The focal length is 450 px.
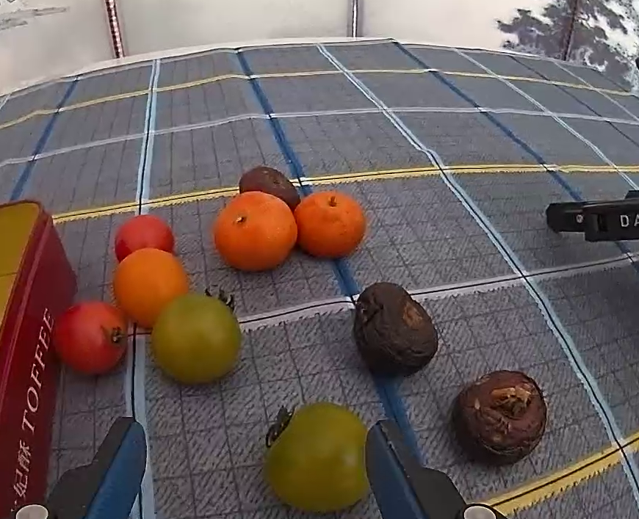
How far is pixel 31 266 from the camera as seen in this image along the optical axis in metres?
0.167

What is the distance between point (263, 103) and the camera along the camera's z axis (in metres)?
0.395

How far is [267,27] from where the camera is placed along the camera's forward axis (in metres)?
0.857

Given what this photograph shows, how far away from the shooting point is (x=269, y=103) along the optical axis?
0.395m

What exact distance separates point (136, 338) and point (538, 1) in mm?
1040

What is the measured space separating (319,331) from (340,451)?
0.255ft

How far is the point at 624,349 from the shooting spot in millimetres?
204

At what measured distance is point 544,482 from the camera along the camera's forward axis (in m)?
0.151

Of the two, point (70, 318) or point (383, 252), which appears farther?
point (383, 252)

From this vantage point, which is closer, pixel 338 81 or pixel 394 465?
pixel 394 465

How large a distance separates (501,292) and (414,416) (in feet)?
0.309

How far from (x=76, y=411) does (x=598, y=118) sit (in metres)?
0.595

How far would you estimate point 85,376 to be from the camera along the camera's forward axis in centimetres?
17.6

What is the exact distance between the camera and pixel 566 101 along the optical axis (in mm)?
490

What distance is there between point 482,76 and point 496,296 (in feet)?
1.288

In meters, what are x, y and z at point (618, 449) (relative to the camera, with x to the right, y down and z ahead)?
(0.141, 0.080, 0.161)

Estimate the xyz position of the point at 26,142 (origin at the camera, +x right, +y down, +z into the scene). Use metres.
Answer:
(-0.272, -0.121, 0.353)

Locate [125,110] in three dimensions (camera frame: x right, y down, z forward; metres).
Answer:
(-0.181, -0.149, 0.391)

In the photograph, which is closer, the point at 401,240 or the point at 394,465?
the point at 394,465

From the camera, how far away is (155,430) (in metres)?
0.160

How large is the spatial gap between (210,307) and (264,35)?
860 mm

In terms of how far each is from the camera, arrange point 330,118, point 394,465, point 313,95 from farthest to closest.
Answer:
point 313,95, point 330,118, point 394,465

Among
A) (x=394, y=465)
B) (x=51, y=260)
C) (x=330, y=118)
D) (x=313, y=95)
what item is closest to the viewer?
(x=394, y=465)
